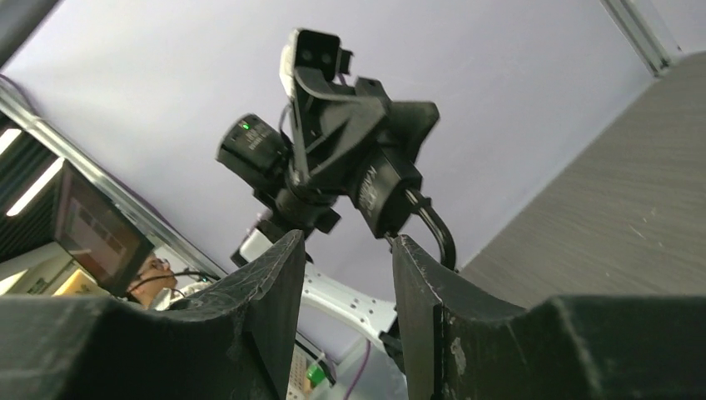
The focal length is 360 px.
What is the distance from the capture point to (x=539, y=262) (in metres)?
0.611

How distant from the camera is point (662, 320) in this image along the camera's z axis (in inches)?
1.32

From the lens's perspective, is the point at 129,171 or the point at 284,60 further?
the point at 129,171

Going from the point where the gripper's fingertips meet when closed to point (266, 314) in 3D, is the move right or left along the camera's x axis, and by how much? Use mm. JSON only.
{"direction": "left", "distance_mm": 18}

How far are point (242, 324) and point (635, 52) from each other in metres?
1.036

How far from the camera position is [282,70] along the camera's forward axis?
32.5 centimetres

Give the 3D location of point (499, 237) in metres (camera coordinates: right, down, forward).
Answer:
(0.300, 0.077, 0.748)

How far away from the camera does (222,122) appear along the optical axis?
0.725 meters

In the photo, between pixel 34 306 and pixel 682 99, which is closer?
pixel 34 306

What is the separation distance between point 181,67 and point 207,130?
127mm

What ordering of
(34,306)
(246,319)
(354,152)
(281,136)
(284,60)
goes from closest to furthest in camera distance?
(34,306), (246,319), (354,152), (284,60), (281,136)

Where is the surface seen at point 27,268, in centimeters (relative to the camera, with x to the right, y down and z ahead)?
(-341.8, 70.7, 371.9)

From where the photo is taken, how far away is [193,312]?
0.222 ft

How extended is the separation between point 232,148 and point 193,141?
1.460ft

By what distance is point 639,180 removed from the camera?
1.878ft

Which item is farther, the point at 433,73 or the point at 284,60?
the point at 433,73

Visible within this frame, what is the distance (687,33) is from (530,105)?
0.308 metres

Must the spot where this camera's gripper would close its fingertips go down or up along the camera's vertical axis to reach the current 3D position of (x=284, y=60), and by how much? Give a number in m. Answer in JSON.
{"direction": "up", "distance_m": 0.144}

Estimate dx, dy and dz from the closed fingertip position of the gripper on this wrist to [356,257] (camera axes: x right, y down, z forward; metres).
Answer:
(0.007, 0.110, 0.665)

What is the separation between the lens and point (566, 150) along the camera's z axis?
82.3cm

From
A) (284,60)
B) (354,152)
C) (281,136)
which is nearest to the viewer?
(354,152)

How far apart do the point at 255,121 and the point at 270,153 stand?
0.123 feet

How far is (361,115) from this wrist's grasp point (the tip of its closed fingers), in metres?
0.095

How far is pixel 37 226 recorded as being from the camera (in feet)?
12.313

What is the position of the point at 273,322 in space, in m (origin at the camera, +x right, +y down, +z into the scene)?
(-0.021, 0.031, 0.092)

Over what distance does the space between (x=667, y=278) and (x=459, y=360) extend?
0.520 metres

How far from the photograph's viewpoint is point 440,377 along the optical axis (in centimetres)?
7.1
